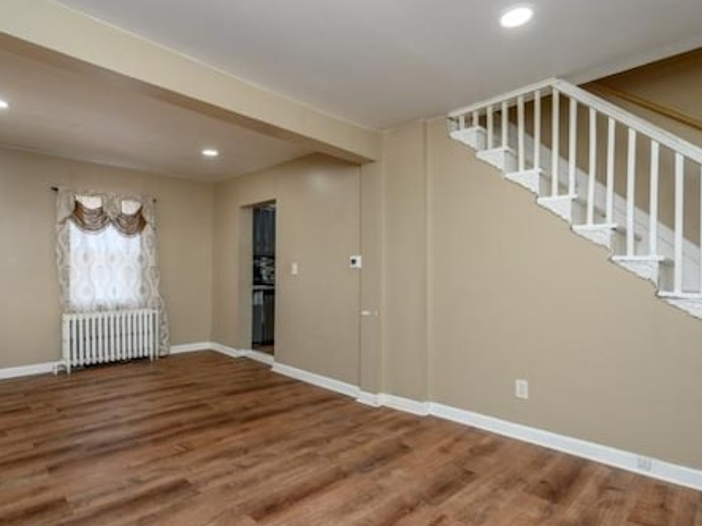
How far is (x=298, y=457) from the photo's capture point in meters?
2.71

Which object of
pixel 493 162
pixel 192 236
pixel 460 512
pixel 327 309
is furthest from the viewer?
pixel 192 236

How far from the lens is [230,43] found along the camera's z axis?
2.44 m

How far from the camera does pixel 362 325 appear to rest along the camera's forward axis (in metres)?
4.10

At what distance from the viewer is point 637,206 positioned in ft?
10.5

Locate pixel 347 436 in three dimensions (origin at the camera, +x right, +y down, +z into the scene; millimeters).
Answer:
(-32, 1318, 3089)

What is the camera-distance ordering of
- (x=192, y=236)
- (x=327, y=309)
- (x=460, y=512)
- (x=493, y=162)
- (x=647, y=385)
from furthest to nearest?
1. (x=192, y=236)
2. (x=327, y=309)
3. (x=493, y=162)
4. (x=647, y=385)
5. (x=460, y=512)

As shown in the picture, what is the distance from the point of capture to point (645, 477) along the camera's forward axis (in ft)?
8.45

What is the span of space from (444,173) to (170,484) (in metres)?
3.08

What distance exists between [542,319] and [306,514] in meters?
2.11

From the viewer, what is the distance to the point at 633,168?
9.19 ft

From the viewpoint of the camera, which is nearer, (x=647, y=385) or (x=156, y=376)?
(x=647, y=385)

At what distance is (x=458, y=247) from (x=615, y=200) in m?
1.15

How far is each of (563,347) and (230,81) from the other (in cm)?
296

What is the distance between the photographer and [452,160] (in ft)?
11.8

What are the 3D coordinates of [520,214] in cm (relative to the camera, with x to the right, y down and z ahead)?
(127, -36, 323)

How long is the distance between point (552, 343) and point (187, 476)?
261 cm

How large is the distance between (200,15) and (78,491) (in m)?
2.69

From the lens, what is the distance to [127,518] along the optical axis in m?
1.95

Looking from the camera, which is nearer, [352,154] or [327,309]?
[352,154]

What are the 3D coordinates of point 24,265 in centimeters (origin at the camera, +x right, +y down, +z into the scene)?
(-379, 3, 454)

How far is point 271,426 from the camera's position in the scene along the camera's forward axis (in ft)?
10.6

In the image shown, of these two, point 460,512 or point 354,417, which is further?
point 354,417
